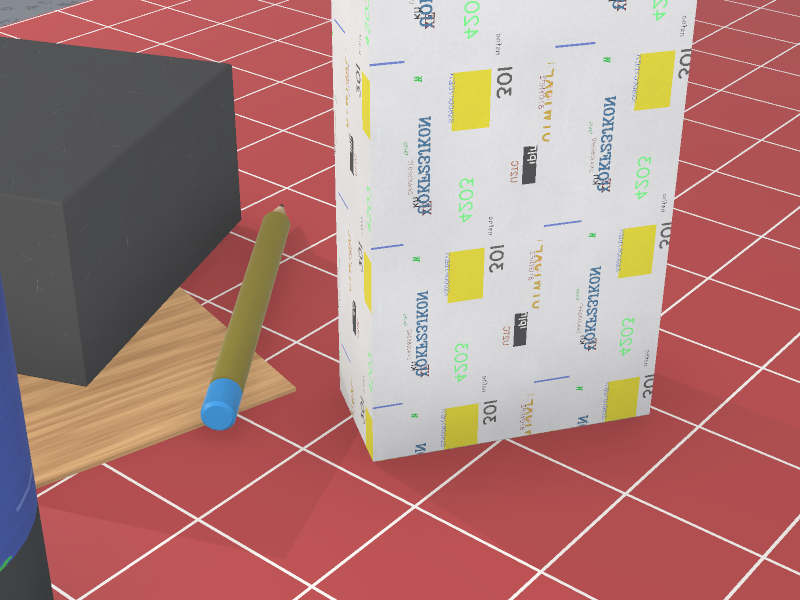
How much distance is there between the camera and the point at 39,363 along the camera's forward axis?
16.93 inches

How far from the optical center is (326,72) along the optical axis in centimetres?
67.4

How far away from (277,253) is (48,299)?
0.099 m

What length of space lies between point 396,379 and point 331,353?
68 mm

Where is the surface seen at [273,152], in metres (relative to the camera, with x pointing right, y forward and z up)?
(-0.055, 0.590, 0.064)

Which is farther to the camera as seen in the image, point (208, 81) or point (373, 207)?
point (208, 81)

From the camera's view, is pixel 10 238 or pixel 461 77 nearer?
pixel 461 77

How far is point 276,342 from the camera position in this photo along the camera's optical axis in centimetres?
45.6

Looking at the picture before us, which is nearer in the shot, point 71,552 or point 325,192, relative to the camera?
point 71,552

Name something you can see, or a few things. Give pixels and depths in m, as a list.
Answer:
- pen (245, 324): 0.443 m

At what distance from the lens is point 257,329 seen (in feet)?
1.464

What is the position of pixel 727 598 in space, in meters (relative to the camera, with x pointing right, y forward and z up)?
(0.084, 0.349, -0.076)

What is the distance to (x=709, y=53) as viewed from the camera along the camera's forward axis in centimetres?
70.0

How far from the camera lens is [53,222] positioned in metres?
0.401

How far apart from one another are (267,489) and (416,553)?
5.0 cm

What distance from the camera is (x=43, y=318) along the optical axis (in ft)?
1.379

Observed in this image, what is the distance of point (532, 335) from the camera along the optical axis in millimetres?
392

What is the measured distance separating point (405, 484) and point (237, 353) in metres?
0.074
